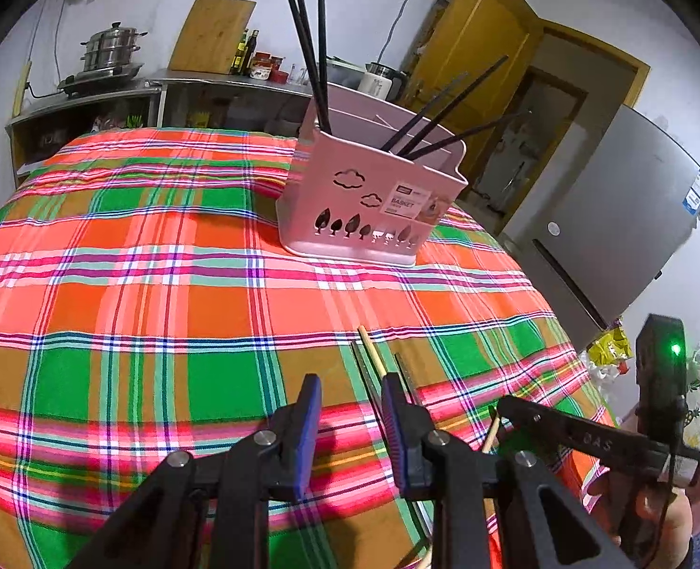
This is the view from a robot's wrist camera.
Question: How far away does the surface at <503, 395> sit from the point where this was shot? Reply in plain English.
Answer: Approximately 21.8 cm.

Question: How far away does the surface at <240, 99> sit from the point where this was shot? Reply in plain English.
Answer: Approximately 118.0 cm.

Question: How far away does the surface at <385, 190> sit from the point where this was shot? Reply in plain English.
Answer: Approximately 23.1 cm.

